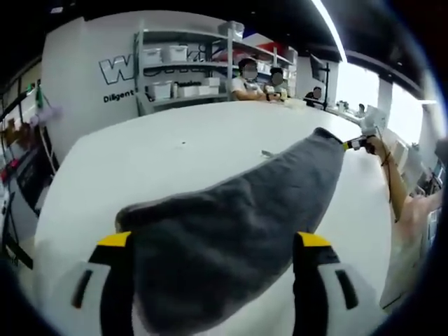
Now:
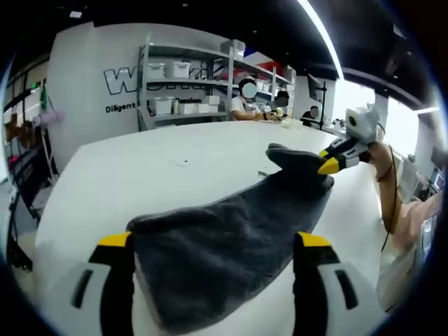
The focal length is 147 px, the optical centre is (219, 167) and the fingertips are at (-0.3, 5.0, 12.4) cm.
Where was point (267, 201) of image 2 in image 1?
[273, 184]
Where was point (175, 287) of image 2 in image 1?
[169, 287]
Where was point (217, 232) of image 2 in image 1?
[216, 222]
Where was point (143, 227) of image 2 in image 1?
[133, 218]
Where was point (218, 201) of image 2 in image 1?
[217, 184]
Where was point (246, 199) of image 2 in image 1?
[250, 182]
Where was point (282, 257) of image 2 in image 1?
[289, 251]
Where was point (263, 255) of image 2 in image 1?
[268, 248]
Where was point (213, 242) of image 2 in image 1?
[212, 234]
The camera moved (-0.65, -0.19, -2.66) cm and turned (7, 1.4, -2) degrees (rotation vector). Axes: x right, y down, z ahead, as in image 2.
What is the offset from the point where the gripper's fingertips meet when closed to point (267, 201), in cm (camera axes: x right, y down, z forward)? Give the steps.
Match in image 1: (273, 184)
Lens distortion: small
With the camera's turn undone = (273, 184) rotated by (-7, -1.4, 2) degrees = (269, 204)
Disparity in y = 204 − 201 = 3 px, too small to triangulate
Depth by eye ≈ 27.1 cm
Right of the camera ≈ 9.3 cm
Down from the camera ≈ 6.6 cm
Offset = (right, down, depth) − fingertips = (9.3, 6.6, 27.1) − (-0.3, 5.0, 12.4) = (9.6, 1.6, 14.7) cm
Is that point where the fingertips would close? no
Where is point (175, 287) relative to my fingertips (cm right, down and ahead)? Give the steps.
Match in image 1: (169, 287)
Lens distortion: large, but it mostly cancels out here
With the camera's turn undone = (169, 287) rotated by (-7, -1.4, 2) degrees = (154, 320)
Disparity in y = 320 − 287 = 33 px
Pixels from centre = 320 − 167 = 153 px
Depth = (focal length × move down − pixels from centre × move ahead) / disparity = (147 × (-0.19) − 153 × (-2.66)) / 33 = (-27.93 − (-406.98)) / 33 = 379.05 / 33 = 11.5 cm
Right of the camera ≈ -4.8 cm
Down from the camera ≈ 13.1 cm
Offset = (right, down, depth) − fingertips = (-4.8, 13.1, 11.5) − (-0.3, 5.0, 12.4) = (-4.5, 8.1, -0.9) cm
Is that point where the fingertips would close? no
